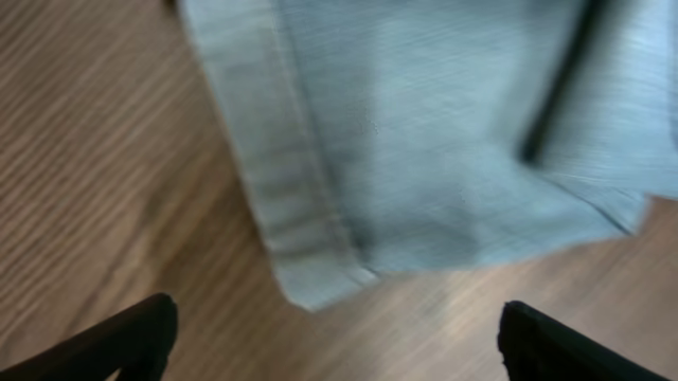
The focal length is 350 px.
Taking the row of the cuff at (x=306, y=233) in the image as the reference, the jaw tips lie below it.
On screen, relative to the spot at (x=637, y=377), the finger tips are higher.
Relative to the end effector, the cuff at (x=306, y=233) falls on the left.
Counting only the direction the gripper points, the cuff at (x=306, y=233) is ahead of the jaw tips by 7.5 cm.
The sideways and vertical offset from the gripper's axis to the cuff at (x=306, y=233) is 1.6 cm to the left and 2.3 cm down.
